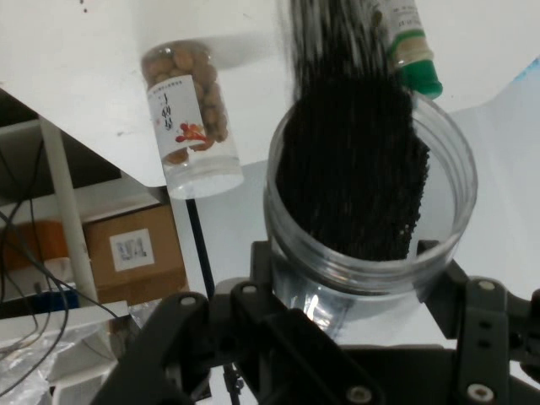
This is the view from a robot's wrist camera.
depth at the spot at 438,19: 501 millimeters
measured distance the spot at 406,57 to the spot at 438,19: 152 millimeters
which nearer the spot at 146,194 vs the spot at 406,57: The spot at 406,57
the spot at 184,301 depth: 137 millimeters
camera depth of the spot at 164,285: 1306 millimeters
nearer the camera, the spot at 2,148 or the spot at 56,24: The spot at 56,24
